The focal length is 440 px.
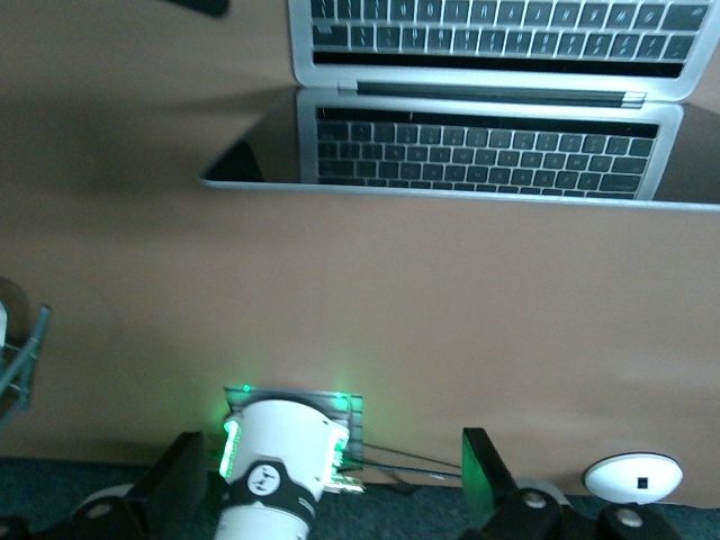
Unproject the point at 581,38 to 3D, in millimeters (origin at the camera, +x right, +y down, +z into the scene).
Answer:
(156, -169, 309)

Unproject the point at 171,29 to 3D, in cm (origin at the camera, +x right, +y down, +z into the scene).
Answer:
(-14.7, -18.7, 33.0)

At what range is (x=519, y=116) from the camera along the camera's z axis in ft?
1.09

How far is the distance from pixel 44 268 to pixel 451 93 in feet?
1.57

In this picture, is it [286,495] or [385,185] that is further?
[286,495]

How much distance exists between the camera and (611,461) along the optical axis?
0.66m

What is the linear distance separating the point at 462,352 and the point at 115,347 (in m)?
0.45

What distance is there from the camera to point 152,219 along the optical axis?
0.44 m

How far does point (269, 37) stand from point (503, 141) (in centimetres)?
19.2

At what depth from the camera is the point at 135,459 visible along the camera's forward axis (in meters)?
0.78

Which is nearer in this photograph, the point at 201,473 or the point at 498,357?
the point at 201,473

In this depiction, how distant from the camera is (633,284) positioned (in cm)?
45.3

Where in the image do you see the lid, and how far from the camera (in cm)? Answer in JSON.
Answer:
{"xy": [474, 147], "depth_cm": 30.5}

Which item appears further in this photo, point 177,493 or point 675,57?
point 675,57

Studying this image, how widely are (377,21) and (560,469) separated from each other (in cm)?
70.0

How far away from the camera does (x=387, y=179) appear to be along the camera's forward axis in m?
0.28

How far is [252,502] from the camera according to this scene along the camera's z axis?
0.53 metres

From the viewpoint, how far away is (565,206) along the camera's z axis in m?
0.40
